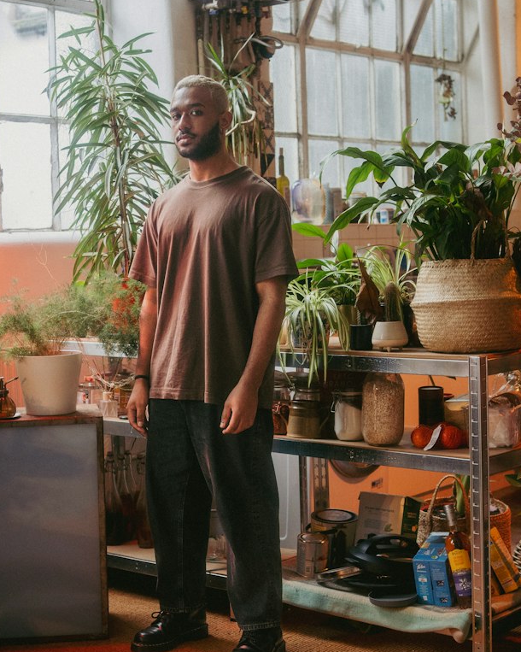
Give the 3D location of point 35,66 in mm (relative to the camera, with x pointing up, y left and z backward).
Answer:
(1152, 998, -4868)

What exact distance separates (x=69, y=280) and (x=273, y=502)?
1819 mm

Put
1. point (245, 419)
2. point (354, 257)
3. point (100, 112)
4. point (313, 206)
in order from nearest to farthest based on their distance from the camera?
point (245, 419)
point (354, 257)
point (100, 112)
point (313, 206)

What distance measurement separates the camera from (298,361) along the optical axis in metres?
3.67

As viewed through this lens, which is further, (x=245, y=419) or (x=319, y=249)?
(x=319, y=249)

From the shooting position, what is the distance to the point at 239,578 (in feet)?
11.1

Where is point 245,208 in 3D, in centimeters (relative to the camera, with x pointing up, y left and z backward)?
(35, 4, -329)

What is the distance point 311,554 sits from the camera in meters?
3.75

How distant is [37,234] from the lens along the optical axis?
187 inches

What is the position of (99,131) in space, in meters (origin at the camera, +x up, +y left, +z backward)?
(0.80, 0.66, -4.52)

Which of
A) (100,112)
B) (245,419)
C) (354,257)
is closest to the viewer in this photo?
(245,419)

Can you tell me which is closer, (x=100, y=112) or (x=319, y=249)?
(x=100, y=112)

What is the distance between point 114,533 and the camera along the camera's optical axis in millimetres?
4263

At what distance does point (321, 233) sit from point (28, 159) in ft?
5.49

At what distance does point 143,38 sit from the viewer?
4925 millimetres

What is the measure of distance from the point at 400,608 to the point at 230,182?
138 centimetres

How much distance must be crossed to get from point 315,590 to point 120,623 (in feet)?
2.29

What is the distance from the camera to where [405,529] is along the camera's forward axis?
3.81 meters

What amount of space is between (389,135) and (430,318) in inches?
153

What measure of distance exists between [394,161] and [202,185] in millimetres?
625

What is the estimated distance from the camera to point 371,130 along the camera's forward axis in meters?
6.92

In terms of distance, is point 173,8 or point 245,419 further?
point 173,8

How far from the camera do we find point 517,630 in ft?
12.2
